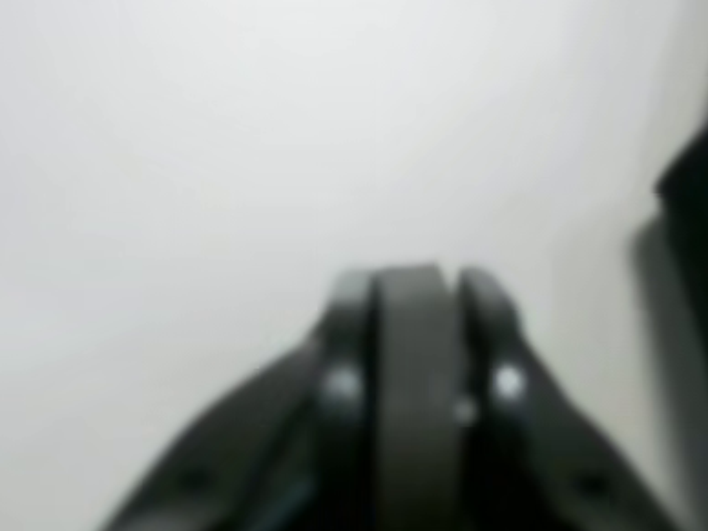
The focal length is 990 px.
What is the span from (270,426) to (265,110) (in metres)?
0.05

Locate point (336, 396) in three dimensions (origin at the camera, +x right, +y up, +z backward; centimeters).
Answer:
(-0.2, -1.3, -9.4)

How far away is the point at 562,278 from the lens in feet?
0.40

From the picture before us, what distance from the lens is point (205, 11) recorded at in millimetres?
124

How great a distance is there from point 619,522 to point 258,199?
62 millimetres

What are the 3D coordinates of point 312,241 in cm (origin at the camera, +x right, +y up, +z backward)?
(-0.5, 0.2, -12.1)

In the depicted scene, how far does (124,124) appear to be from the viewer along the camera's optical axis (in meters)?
0.12

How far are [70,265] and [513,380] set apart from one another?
54mm

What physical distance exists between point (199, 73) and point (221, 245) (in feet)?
0.07

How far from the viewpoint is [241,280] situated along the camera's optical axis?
0.12 metres

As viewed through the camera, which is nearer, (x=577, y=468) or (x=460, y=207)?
(x=577, y=468)

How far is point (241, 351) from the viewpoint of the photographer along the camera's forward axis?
117 mm

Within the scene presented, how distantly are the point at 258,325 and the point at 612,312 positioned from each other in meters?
0.04

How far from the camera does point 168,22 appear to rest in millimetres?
124

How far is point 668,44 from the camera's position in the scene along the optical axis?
0.13 metres

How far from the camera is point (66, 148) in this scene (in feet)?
0.39

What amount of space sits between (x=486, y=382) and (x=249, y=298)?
1.38 inches

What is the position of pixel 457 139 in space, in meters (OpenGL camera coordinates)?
(0.013, 0.015, -0.125)

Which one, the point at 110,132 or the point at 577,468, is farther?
the point at 110,132

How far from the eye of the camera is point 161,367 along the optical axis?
4.56 inches
